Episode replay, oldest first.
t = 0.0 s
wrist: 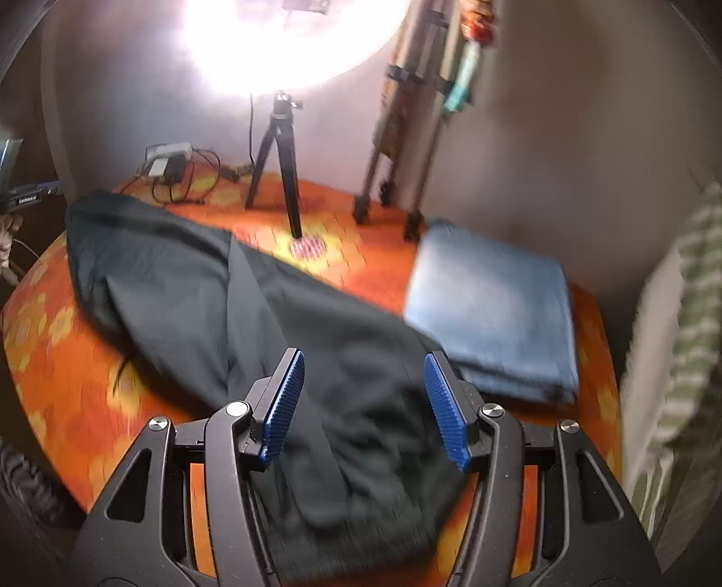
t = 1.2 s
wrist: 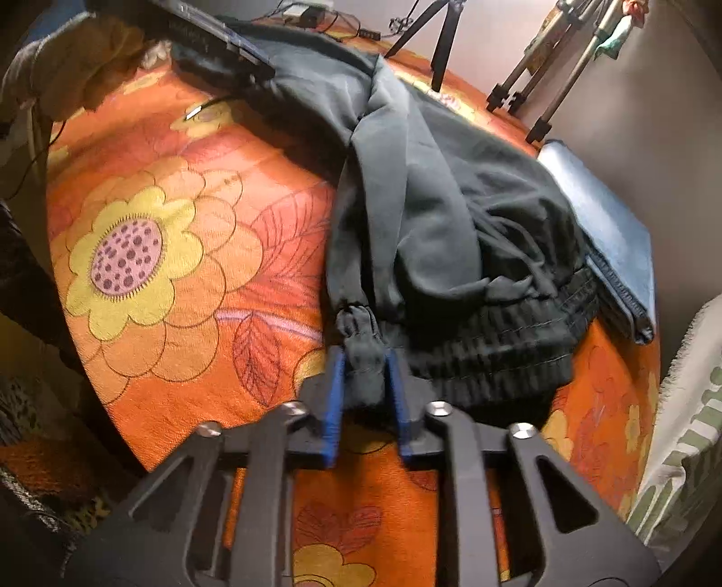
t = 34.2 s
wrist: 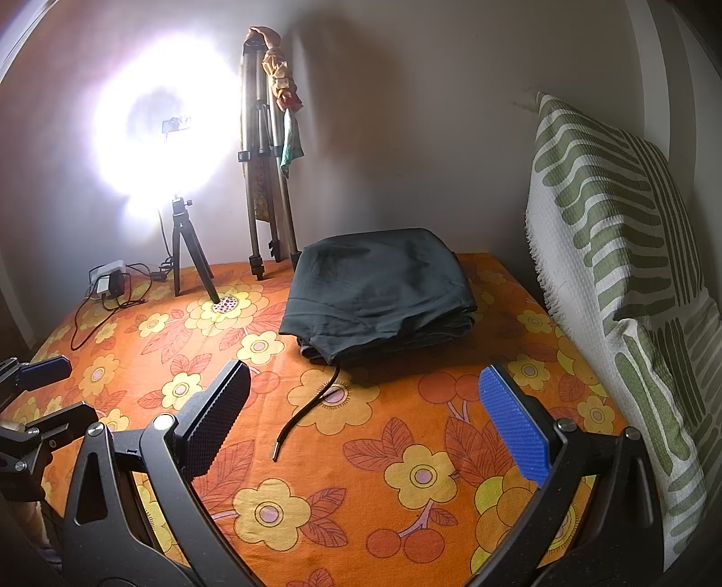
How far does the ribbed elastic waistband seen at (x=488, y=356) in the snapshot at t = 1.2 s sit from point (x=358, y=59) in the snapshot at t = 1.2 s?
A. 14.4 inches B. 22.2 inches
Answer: A.
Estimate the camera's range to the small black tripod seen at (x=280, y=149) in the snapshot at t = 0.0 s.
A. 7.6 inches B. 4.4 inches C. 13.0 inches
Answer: C.
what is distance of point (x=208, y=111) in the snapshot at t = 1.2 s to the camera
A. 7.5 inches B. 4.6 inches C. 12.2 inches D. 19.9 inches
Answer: A.
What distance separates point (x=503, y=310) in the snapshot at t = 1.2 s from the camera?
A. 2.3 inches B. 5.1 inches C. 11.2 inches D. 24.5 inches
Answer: B.
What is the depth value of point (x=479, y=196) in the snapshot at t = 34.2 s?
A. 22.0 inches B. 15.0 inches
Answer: A.
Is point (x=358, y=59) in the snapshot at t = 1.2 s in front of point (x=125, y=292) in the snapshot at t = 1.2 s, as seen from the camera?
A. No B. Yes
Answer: A.
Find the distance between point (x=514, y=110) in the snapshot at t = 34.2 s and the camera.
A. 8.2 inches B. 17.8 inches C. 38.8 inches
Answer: B.
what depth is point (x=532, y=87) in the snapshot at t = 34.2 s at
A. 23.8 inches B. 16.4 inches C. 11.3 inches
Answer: B.
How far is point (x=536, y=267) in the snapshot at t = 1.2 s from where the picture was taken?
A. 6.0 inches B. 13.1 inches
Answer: A.
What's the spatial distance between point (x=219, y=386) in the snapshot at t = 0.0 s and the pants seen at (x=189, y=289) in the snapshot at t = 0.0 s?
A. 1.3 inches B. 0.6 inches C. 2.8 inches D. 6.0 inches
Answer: D.
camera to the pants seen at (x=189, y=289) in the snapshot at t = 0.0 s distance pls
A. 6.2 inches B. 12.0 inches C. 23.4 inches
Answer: B.
